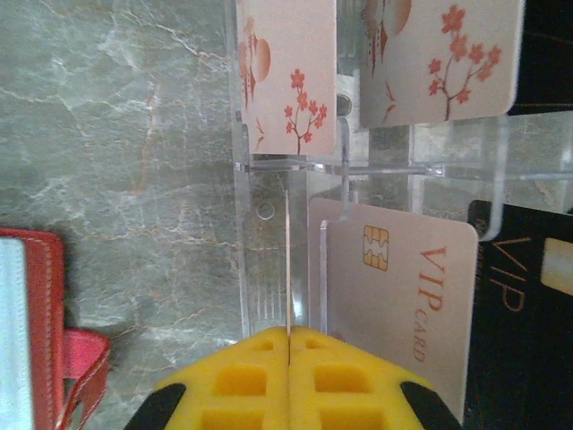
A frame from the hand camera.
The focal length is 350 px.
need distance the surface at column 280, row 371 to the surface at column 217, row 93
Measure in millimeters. 100 millimeters
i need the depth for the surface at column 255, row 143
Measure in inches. 4.3 inches
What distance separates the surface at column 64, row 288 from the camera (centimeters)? 13.8 centimeters
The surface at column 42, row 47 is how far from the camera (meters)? 0.122 meters
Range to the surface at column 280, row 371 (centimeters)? 6.8 centimeters
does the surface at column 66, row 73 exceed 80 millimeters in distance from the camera Yep
